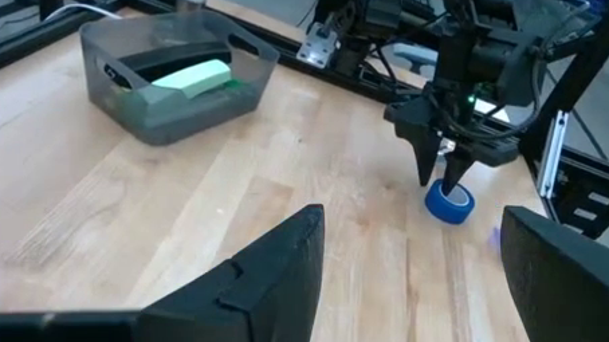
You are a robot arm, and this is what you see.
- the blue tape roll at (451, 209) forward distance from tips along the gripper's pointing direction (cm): 38.6
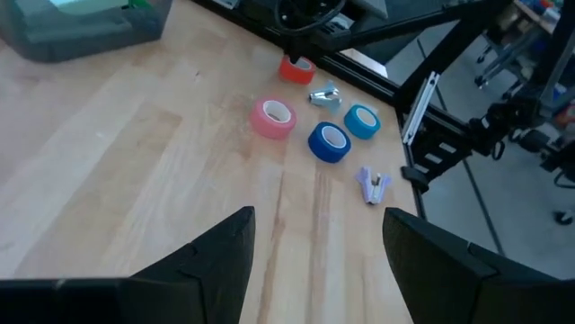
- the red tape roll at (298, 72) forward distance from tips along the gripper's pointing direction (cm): 43.0
